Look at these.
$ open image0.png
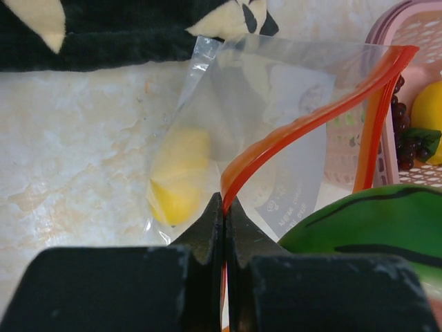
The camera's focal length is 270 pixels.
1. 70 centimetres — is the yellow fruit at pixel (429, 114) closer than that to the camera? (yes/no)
yes
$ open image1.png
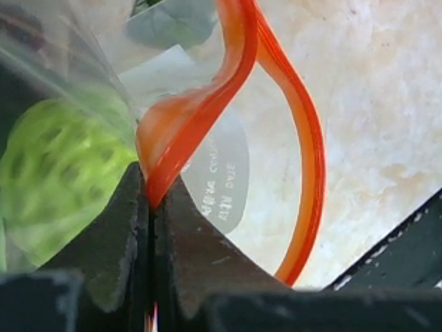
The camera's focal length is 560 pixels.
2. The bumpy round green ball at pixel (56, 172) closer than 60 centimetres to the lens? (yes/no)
yes
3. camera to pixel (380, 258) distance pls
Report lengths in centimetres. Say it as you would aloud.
forty-nine centimetres
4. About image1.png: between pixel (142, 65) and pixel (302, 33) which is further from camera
pixel (302, 33)
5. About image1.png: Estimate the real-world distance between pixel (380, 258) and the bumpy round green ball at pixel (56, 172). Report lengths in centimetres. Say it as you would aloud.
thirty-three centimetres
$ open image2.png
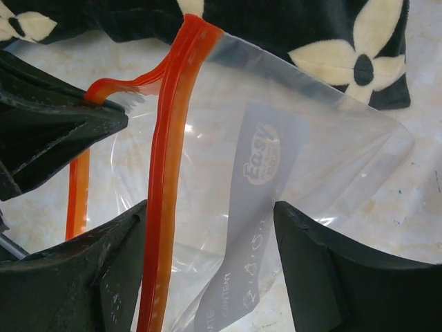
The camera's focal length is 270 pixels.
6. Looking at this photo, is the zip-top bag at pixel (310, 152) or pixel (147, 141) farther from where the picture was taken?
pixel (147, 141)
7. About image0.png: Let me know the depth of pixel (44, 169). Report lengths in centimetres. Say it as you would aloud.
thirty-two centimetres
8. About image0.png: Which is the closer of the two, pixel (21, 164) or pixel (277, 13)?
pixel (21, 164)
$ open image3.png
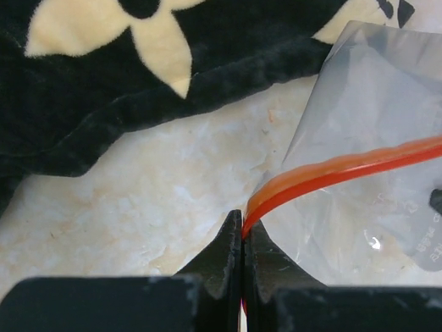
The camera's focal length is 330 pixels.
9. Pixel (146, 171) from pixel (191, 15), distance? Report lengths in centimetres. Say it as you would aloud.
eighteen centimetres
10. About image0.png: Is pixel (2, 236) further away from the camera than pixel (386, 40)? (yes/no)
yes
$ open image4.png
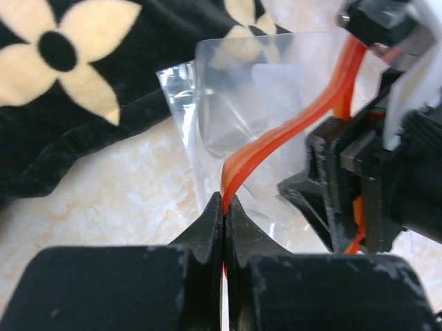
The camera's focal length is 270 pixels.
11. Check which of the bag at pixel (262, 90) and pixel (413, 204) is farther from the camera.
the bag at pixel (262, 90)
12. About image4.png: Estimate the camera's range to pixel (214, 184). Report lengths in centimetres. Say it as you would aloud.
thirty-seven centimetres
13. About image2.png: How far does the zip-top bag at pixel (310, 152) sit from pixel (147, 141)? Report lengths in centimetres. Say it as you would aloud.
twenty-three centimetres
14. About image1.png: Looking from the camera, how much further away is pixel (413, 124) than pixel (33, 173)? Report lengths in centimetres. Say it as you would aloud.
twenty-seven centimetres
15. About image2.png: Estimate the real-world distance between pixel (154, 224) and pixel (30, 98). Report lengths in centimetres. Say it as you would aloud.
eight centimetres
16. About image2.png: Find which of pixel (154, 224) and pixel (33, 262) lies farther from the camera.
pixel (154, 224)
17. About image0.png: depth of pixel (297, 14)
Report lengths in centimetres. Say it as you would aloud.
thirty-eight centimetres
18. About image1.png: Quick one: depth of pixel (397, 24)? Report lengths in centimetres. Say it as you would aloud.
forty-eight centimetres
